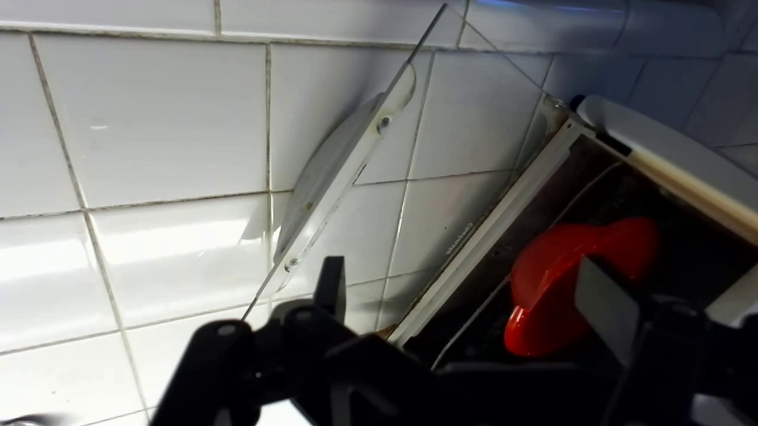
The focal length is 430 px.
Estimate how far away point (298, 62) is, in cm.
26.4
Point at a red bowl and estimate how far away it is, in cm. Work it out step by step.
Position in the image: (548, 307)
Opposite edges: (504, 339), (632, 217)
Apparent span = √((632 − 504)² + (339 − 217)²) = 177 px
Actual span ≈ 13.9 cm
Depth = focal length × actual span ÷ apparent span = 430 × 13.9 ÷ 177 = 33.8 cm
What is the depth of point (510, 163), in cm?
39.6
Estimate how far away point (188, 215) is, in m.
0.297
